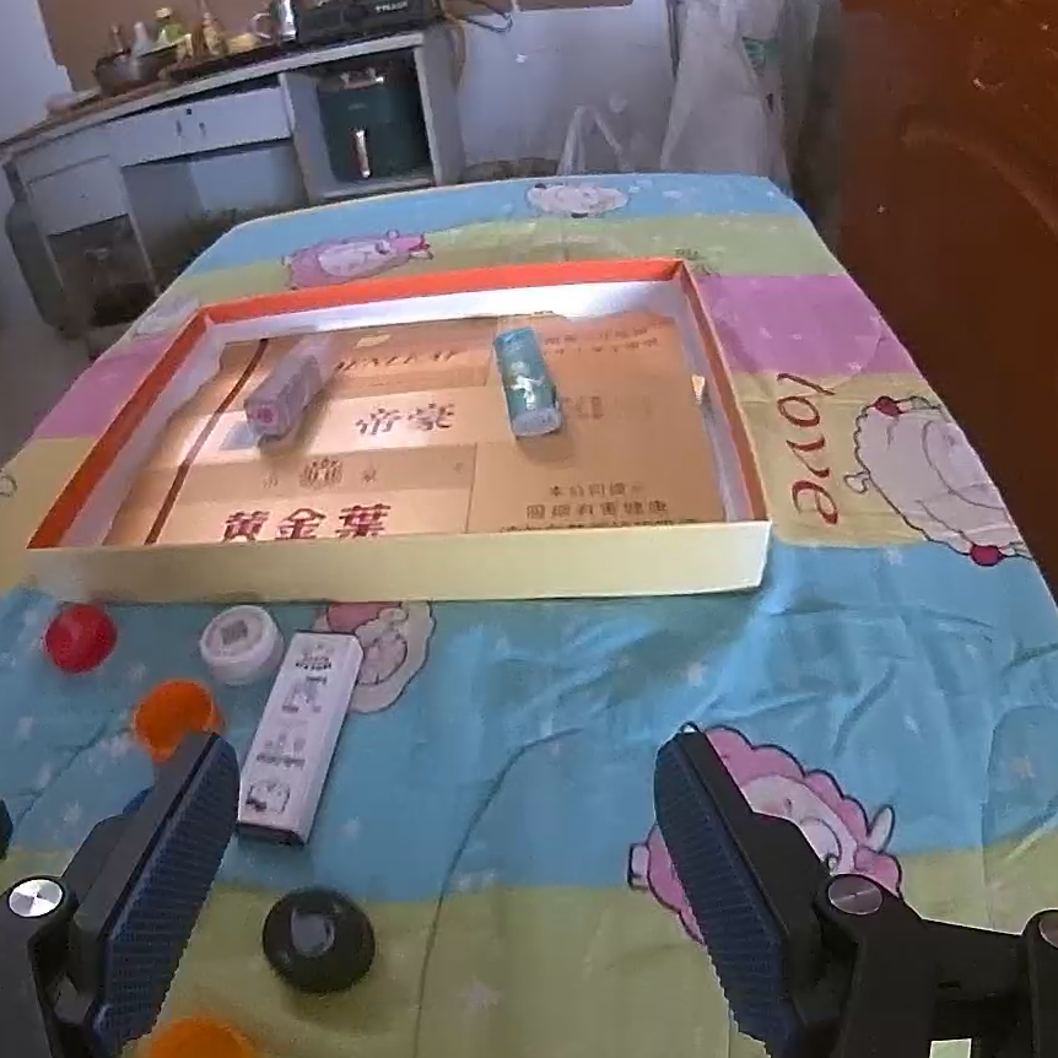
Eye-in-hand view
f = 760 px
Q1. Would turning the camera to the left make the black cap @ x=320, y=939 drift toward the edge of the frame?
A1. no

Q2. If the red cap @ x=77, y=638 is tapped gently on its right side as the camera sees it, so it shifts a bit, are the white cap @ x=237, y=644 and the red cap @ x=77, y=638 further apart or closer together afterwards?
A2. further apart

